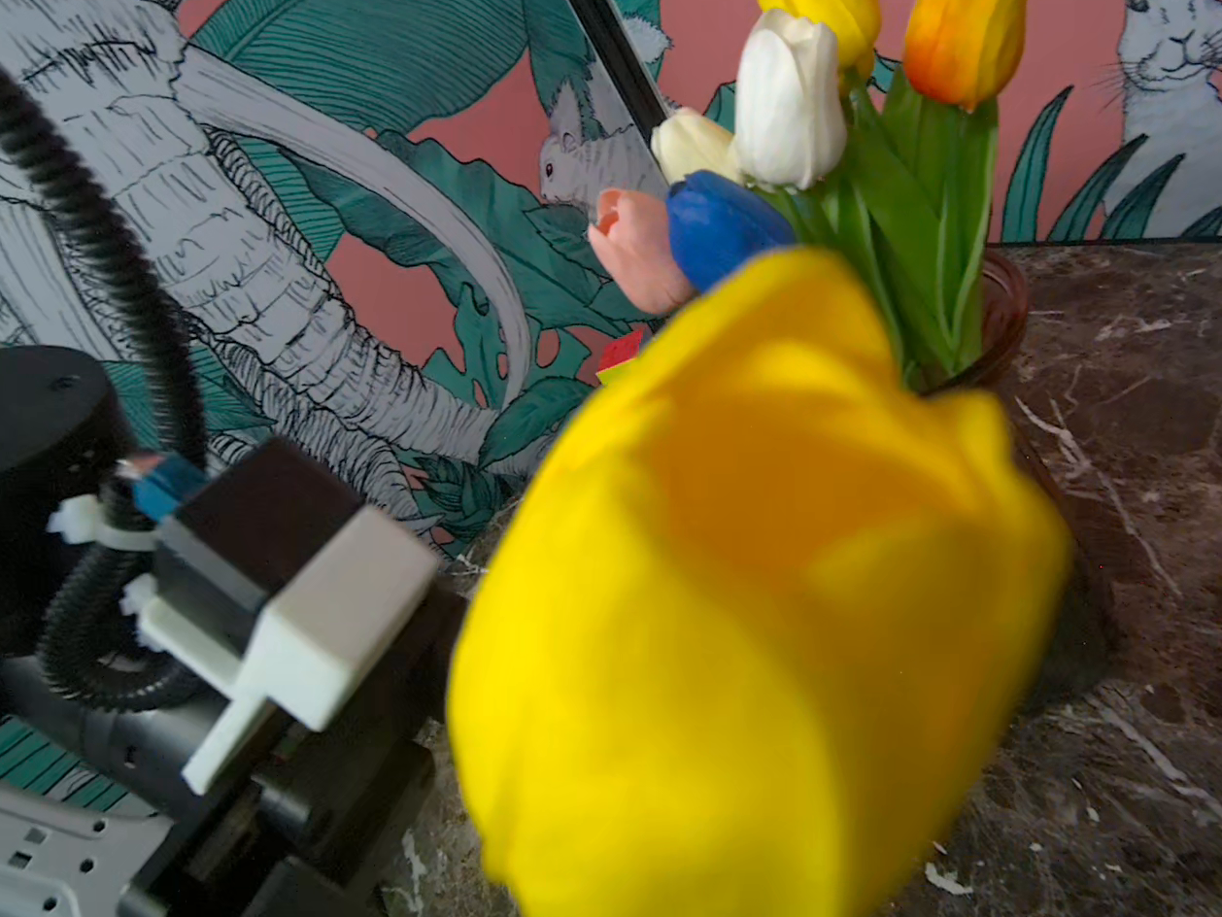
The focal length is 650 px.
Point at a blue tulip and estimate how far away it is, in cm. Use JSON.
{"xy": [727, 226], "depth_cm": 19.0}
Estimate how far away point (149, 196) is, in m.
0.580
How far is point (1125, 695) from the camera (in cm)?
32.3
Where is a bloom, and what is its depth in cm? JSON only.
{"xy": [966, 36], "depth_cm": 19.0}
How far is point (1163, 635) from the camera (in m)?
0.331
